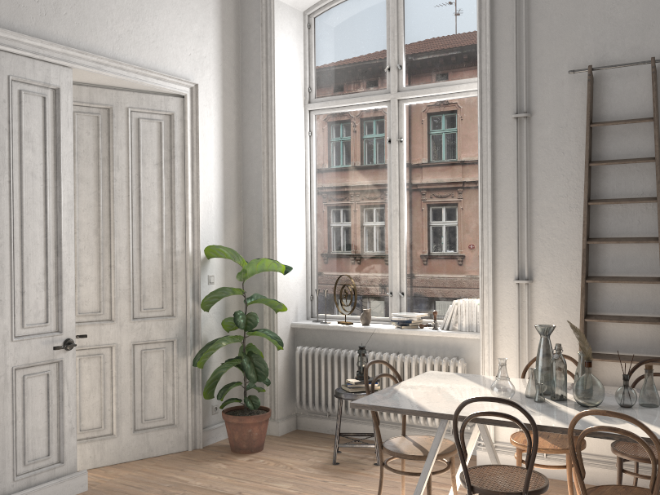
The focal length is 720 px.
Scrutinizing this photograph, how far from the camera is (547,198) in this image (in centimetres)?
500

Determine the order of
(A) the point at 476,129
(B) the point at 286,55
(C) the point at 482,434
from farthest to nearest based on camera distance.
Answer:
(B) the point at 286,55 → (A) the point at 476,129 → (C) the point at 482,434

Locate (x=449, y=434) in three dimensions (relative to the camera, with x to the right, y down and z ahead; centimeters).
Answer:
(94, 146, 566)

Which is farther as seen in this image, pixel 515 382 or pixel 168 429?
pixel 168 429

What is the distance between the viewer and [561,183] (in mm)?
4950

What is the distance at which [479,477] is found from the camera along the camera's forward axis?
366cm

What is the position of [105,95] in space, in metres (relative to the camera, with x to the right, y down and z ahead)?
(-1.66, -1.13, 5.35)

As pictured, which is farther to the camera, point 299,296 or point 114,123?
point 299,296

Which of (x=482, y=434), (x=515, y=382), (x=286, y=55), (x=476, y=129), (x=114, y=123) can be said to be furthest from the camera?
(x=286, y=55)

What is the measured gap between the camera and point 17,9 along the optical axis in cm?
442

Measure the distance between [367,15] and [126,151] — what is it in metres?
2.41

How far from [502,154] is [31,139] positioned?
3.17m

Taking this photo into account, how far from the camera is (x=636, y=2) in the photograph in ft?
15.4

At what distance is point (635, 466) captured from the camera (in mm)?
4342

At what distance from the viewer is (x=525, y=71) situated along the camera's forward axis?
5026mm

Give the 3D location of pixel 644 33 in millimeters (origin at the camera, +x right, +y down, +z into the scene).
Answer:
(2030, -1378, 4672)

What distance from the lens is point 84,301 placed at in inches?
208

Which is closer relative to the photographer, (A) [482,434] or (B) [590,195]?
(A) [482,434]

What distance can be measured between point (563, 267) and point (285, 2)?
130 inches

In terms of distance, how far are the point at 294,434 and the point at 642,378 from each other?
2966 millimetres

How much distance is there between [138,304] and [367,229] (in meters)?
2.04

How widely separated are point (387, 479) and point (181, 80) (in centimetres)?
336

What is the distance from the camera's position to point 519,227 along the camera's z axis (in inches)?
201
